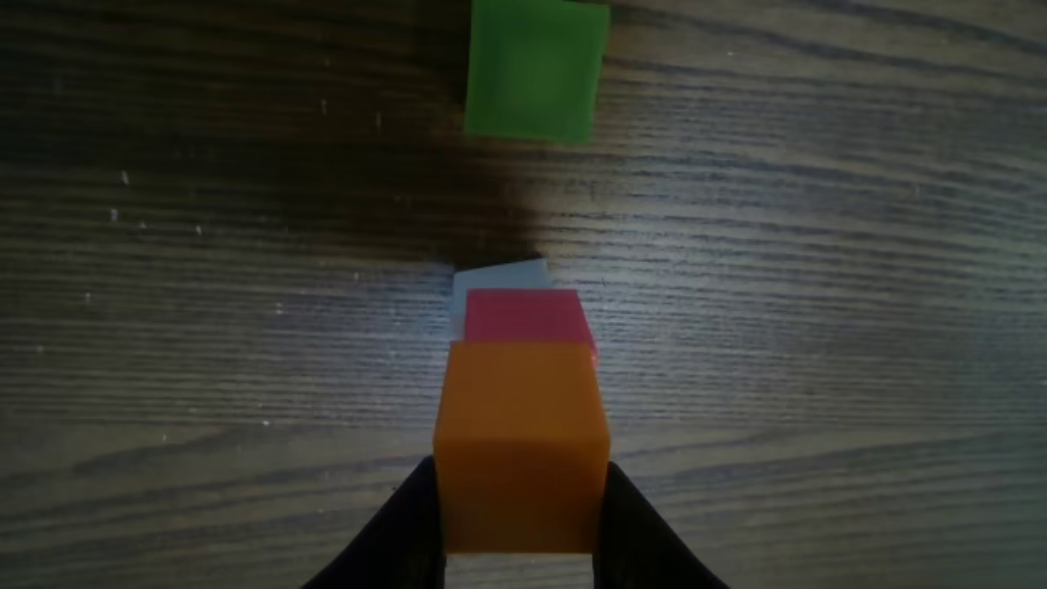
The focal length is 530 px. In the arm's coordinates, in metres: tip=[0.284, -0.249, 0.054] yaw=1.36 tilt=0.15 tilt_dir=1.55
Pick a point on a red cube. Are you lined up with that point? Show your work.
Red cube: at (527, 316)
Where the gripper would land: (513, 491)
Offset right in the picture ≈ 0.006 m
Offset up in the picture ≈ 0.022 m
Picture right, in the arm's axes = (cos(yaw), sin(yaw)) = (cos(1.36), sin(1.36)) = (0.209, 0.978)
Picture up, in the arm's axes = (-sin(yaw), cos(yaw)) = (-0.978, 0.209)
Move = offset right · picture right + offset up · picture up = 0.006 · (0.209, 0.978) + 0.022 · (-0.978, 0.209) = (-0.020, 0.010) m
Goal = tip + move = (0.284, -0.249) + (-0.020, 0.010) = (0.264, -0.239) m
Distance to move = √((-0.020)² + 0.010²) = 0.022 m
Lined up (within 0.02 m)? 0.022 ≥ 0.02, so no
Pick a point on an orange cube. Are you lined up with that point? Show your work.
Orange cube: at (521, 432)
Where the gripper would land: (513, 491)
Offset right in the picture ≈ 0.001 m
Offset up in the picture ≈ 0.021 m
Picture right, in the arm's axes = (cos(yaw), sin(yaw)) = (cos(1.36), sin(1.36)) = (0.209, 0.978)
Picture up, in the arm's axes = (-sin(yaw), cos(yaw)) = (-0.978, 0.209)
Move = offset right · picture right + offset up · picture up = 0.001 · (0.209, 0.978) + 0.021 · (-0.978, 0.209) = (-0.020, 0.005) m
Goal = tip + move = (0.284, -0.249) + (-0.020, 0.005) = (0.264, -0.244) m
Distance to move = √((-0.020)² + 0.005²) = 0.021 m
Lined up (within 0.02 m)? 0.021 ≥ 0.02, so no
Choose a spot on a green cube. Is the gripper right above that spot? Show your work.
Green cube: at (535, 67)
Where the gripper would land: (513, 491)
Offset right in the picture ≈ 0.008 m
Offset up in the picture ≈ 0.070 m
Picture right, in the arm's axes = (cos(yaw), sin(yaw)) = (cos(1.36), sin(1.36)) = (0.209, 0.978)
Picture up, in the arm's axes = (-sin(yaw), cos(yaw)) = (-0.978, 0.209)
Move = offset right · picture right + offset up · picture up = 0.008 · (0.209, 0.978) + 0.070 · (-0.978, 0.209) = (-0.067, 0.022) m
Goal = tip + move = (0.284, -0.249) + (-0.067, 0.022) = (0.217, -0.227) m
Distance to move = √((-0.067)² + 0.022²) = 0.071 m
Lined up (within 0.02 m)? 0.071 ≥ 0.02, so no
